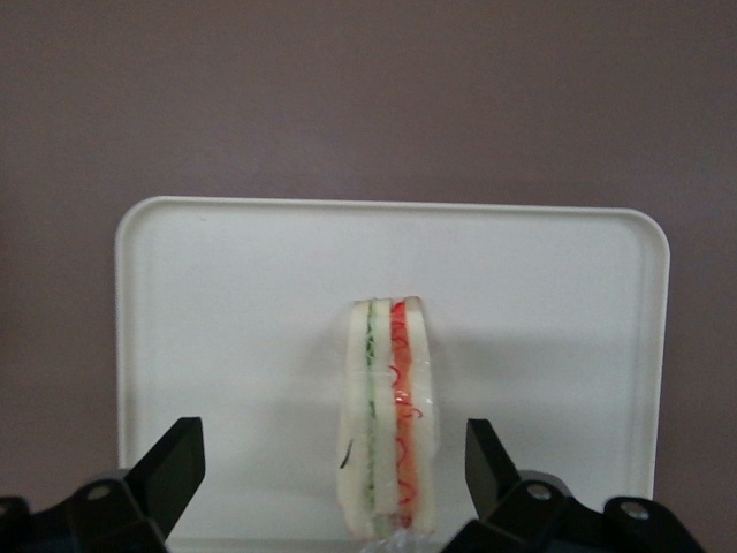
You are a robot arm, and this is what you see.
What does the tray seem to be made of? The tray looks like it's made of plastic.
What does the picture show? A wrapped sandwich with green and red fillings lies on a white tray on a brownish surface, with two black gripper fingers in the foreground.
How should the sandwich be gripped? Gently, by its sides, without squashing it.
Could you work out the distance between the spot at (x=356, y=340) and the sandwich at (x=389, y=422)? Give it in cm. Number only. 6.2
Verify: the spot at (x=245, y=207) has smaller depth from the camera than the sandwich at (x=389, y=422). Answer yes or no. no
distance from camera to the spot at (x=356, y=340)? Give it in cm. Number only. 29.3
